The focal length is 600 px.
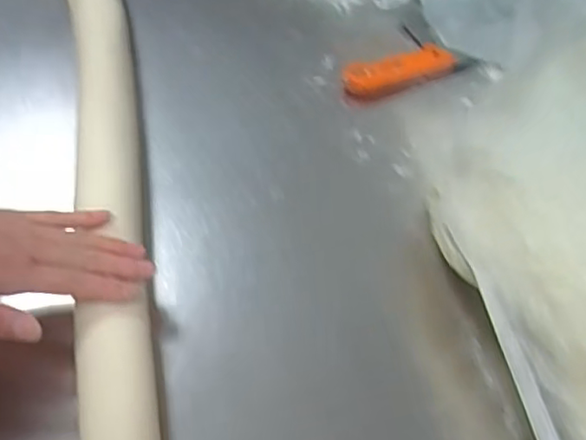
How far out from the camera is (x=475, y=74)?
0.63m

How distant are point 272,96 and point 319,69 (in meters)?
0.06

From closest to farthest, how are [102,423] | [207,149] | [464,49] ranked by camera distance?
[102,423] < [207,149] < [464,49]

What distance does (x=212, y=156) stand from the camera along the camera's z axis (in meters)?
0.57

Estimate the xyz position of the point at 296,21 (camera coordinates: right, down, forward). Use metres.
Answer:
(0.004, -0.223, 0.672)

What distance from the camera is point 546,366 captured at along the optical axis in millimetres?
381

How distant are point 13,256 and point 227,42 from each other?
362 millimetres

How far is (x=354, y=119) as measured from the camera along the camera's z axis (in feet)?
1.95

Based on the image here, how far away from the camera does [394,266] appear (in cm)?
49.3

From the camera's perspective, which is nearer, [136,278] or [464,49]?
[136,278]

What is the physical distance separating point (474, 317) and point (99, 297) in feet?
0.94

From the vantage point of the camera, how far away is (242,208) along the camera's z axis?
0.53m

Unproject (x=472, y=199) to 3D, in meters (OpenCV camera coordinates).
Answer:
(0.132, -0.015, 0.439)

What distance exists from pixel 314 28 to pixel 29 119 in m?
0.31

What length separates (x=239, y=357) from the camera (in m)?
0.46

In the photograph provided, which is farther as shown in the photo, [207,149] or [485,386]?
[207,149]

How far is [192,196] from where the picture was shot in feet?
1.77

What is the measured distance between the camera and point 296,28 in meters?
0.67

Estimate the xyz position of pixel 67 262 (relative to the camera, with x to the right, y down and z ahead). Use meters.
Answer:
(-0.153, 0.029, 0.406)

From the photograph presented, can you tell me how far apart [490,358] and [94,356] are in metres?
0.29

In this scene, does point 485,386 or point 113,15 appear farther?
point 113,15

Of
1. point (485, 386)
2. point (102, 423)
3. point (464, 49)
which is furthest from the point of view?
point (464, 49)

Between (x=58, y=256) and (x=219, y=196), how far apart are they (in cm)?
16.9
